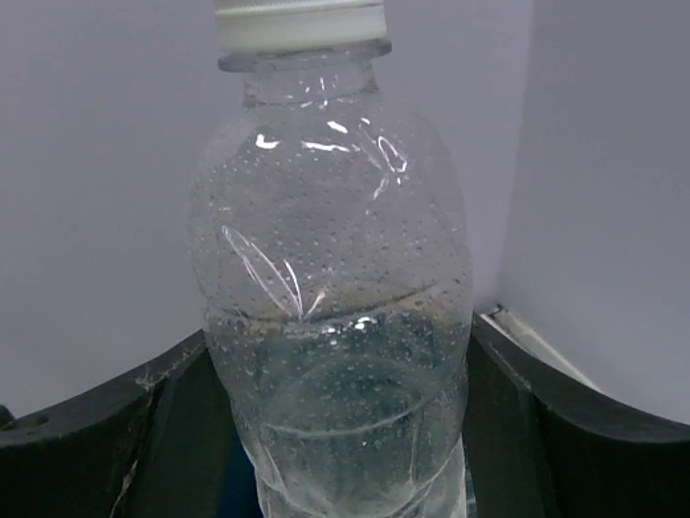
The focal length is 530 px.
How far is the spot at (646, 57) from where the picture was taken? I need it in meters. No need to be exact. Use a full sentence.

In camera coordinates, the spot at (646, 57) has a depth of 0.50 meters.

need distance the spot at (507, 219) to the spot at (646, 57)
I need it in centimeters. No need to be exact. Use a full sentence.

In the real scene, the spot at (507, 219) and the spot at (646, 57) are separated by 31 centimeters, point to point.

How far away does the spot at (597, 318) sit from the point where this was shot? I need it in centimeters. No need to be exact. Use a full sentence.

The range from the camera to the spot at (597, 318) is 67 centimeters.

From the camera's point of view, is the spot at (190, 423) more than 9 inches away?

nope

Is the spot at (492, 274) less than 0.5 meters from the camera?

nope

